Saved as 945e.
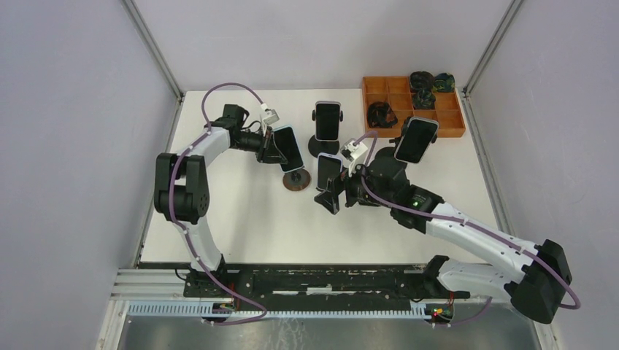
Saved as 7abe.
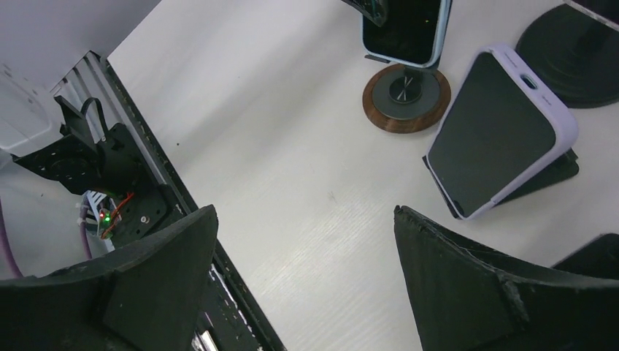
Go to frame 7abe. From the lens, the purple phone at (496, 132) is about 20 cm away.
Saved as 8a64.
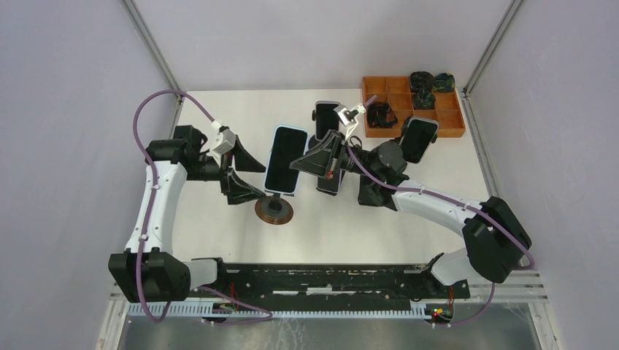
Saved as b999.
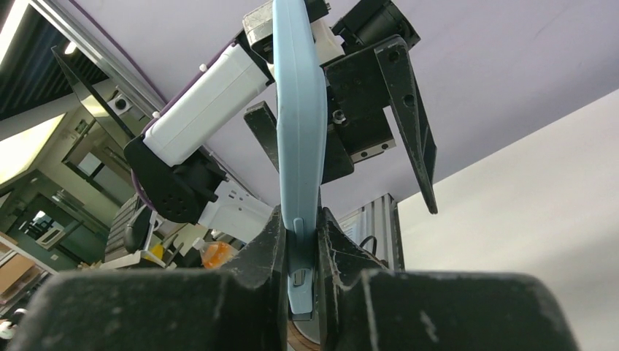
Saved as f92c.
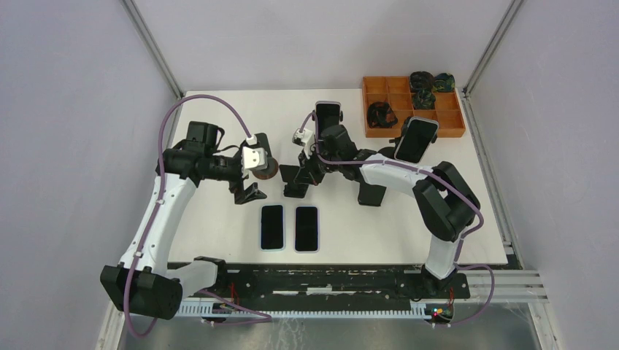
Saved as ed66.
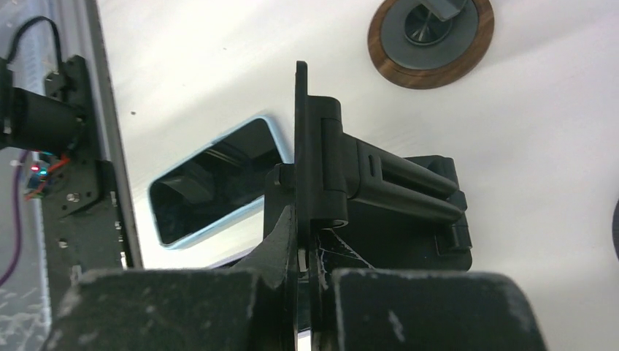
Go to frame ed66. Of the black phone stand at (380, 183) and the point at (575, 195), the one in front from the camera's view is the black phone stand at (380, 183).
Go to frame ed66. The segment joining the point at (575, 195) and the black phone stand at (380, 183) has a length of 17 cm.
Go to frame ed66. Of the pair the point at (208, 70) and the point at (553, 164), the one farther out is the point at (208, 70).
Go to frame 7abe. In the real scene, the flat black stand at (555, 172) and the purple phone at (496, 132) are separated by 14 cm, point to point.
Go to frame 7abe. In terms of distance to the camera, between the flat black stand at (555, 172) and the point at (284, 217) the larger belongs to the point at (284, 217).
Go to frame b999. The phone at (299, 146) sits 9 cm from the camera.
